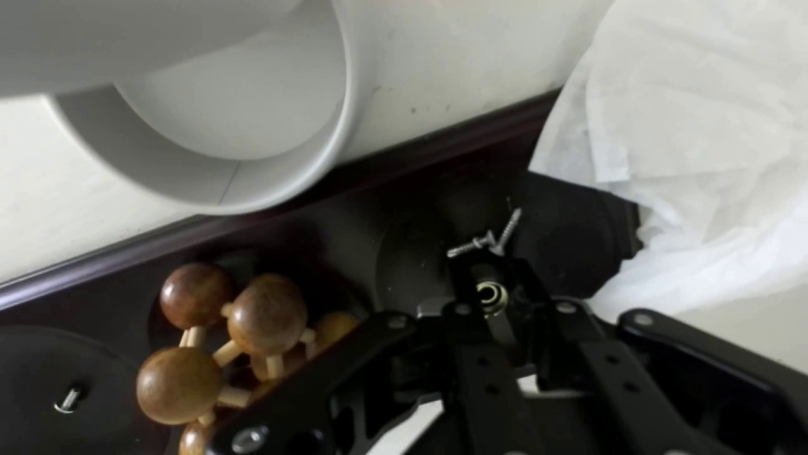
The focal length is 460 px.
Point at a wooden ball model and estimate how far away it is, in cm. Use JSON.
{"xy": [268, 315], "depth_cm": 13.9}
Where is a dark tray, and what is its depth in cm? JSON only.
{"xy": [344, 246], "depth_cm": 16.9}
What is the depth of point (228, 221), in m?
0.16
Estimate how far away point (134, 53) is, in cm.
6.7
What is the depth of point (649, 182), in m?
0.14
